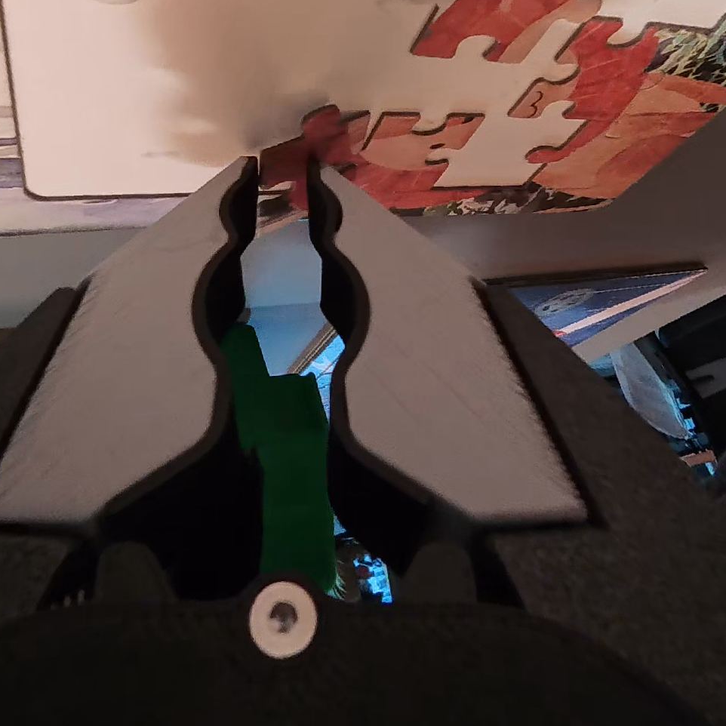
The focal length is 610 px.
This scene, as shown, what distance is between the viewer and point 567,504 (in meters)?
0.073

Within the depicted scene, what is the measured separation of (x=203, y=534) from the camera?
0.259 ft

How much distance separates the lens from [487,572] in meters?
0.070

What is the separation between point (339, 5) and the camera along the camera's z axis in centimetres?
10.9

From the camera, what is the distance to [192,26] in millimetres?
103

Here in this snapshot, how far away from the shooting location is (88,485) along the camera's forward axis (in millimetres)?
67

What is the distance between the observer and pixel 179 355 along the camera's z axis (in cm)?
8.1
